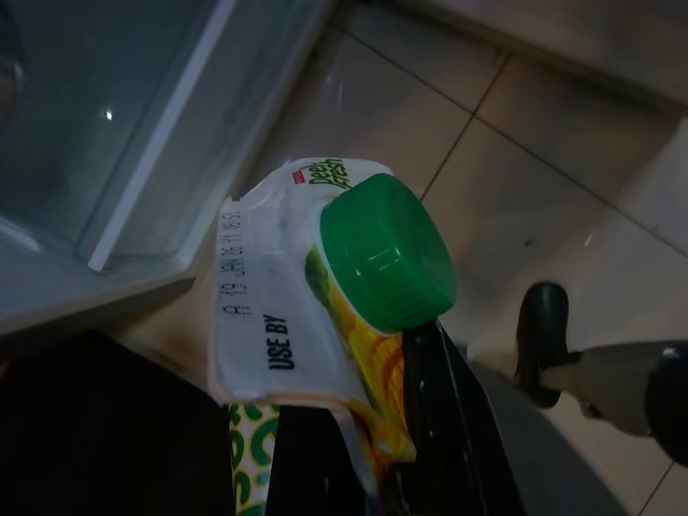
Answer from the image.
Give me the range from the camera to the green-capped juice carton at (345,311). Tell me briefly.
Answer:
0.073 m.
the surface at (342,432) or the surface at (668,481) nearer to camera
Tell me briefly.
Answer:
The surface at (342,432), I think.
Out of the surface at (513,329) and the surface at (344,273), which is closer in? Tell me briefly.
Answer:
It looks like the surface at (344,273) is nearer.
